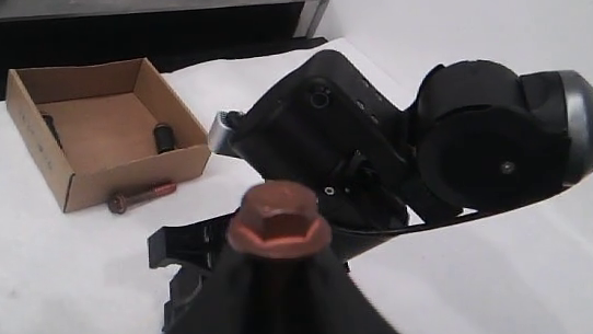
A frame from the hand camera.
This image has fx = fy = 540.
<question>Give your best guess for how wide the cardboard box at (x=128, y=176) is.
A. 4.2 inches
B. 9.9 inches
C. 6.5 inches</question>
<answer>C</answer>
<question>How far is the bolt at (x=140, y=197) from the cardboard box at (x=128, y=176)?
A. 0.4 inches
B. 1.1 inches
C. 0.7 inches
D. 0.2 inches</question>
<answer>B</answer>
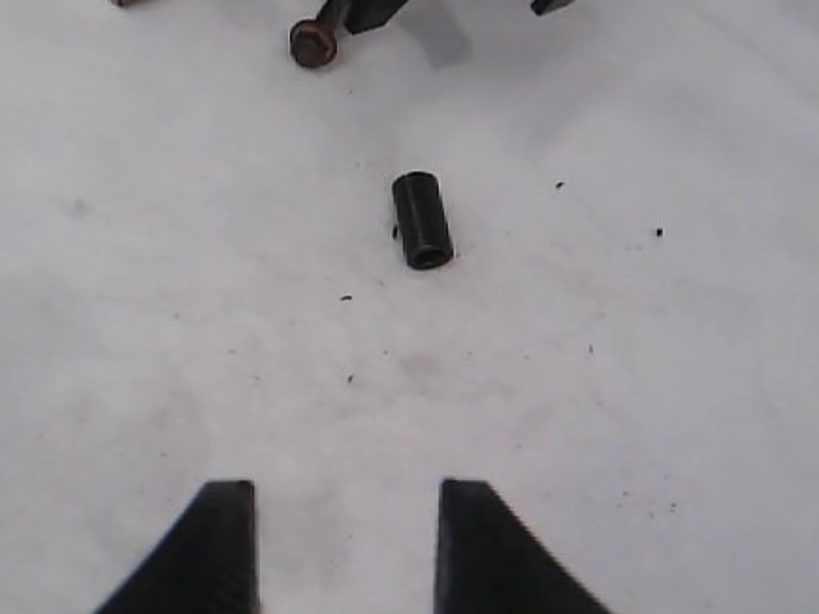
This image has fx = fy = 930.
<question>Give your best guess for how wide the sleeve at (x=424, y=221) is.
A. 4.9 inches
B. 1.4 inches
C. 0.8 inches
D. 2.6 inches</question>
<answer>C</answer>
